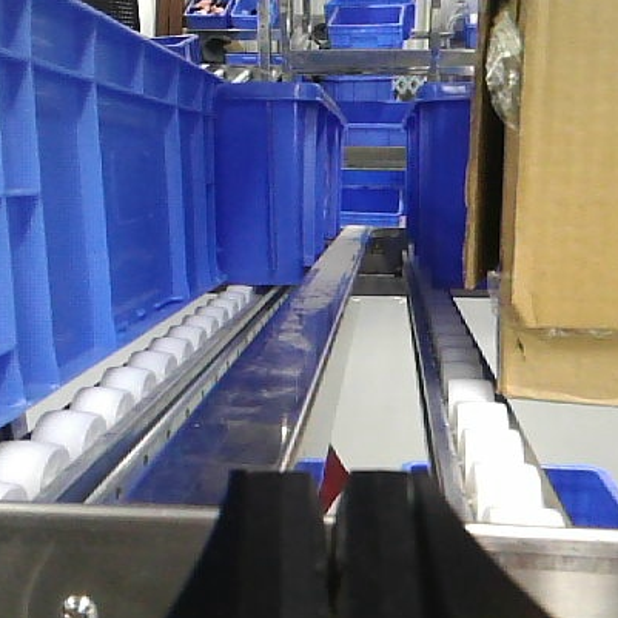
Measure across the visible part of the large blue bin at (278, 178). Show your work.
Physical span ~ 16.4 cm
Opposite edges: (275, 283), (281, 84)
Span in pixels = sqrt((281 - 275)**2 + (283 - 84)**2) = 199 px
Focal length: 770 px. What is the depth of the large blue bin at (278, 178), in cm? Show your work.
Distance from the camera = focal length * physical span / span in pixels = 770 * 16.4 / 199 = 63.5 cm
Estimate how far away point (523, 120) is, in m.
0.304
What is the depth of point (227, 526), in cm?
9.5
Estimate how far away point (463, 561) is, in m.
0.087
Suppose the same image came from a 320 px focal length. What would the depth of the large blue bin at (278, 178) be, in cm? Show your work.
Distance from the camera = focal length * physical span / span in pixels = 320 * 16.4 / 199 = 26.4 cm
